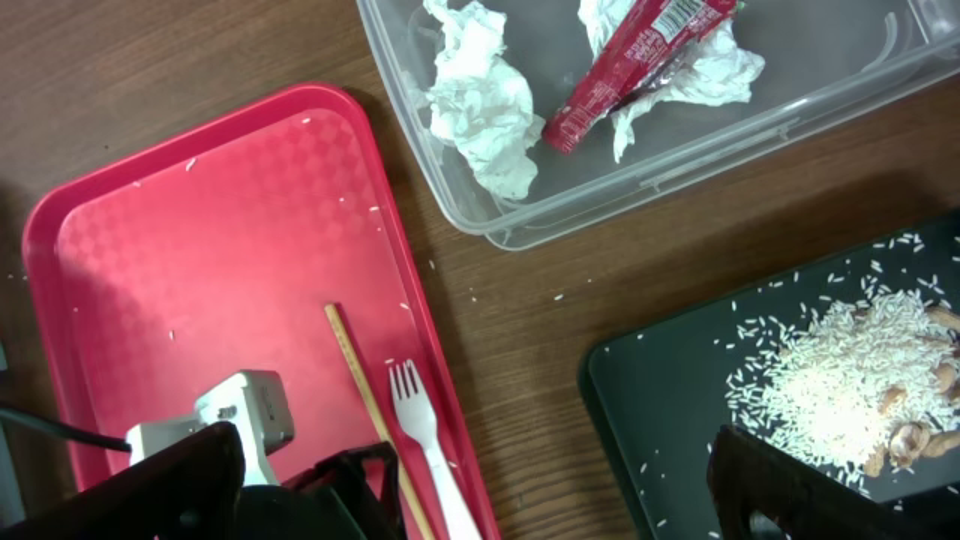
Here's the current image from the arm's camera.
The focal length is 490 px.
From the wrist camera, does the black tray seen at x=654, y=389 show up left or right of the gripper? right
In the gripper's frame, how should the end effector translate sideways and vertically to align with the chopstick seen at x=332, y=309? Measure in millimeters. left: 104 mm and down: 100 mm
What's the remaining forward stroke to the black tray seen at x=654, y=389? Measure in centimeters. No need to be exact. 18 cm
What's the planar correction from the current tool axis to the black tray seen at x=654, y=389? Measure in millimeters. right: 115 mm and down: 130 mm
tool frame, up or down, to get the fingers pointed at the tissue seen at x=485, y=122 up
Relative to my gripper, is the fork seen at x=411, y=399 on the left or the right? left
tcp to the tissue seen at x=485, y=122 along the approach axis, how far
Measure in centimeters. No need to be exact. 23 cm
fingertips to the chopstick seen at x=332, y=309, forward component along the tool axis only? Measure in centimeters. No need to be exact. 23 cm
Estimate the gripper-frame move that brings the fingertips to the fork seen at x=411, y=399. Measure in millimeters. left: 45 mm, down: 148 mm and forward: 192 mm
